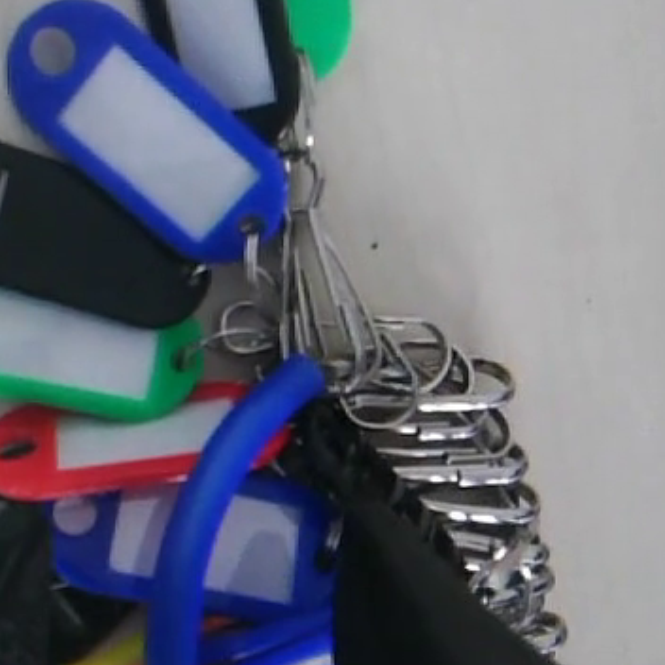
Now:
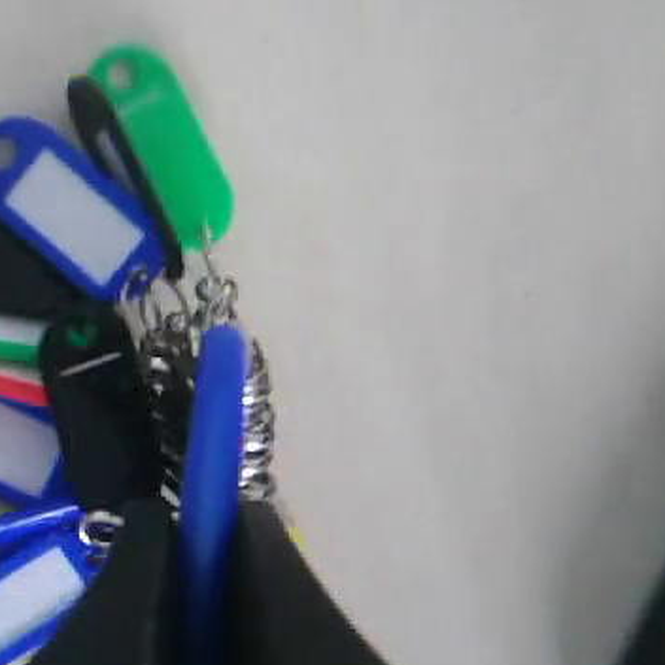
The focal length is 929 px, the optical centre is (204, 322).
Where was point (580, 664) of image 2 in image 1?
out of view
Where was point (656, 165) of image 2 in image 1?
out of view
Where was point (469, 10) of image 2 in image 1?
out of view
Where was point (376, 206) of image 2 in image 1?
out of view
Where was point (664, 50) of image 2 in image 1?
out of view
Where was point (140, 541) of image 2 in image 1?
on the gripper
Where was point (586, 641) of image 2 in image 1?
out of view
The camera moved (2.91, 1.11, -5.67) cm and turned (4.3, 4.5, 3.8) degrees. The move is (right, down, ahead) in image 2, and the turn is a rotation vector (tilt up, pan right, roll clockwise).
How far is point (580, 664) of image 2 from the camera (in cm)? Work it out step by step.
Match in image 1: out of view, so can't triangulate
Depth by eye: about 28.6 cm
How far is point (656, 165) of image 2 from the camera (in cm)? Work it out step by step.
Match in image 1: out of view, so can't triangulate
Depth by eye: about 27.7 cm
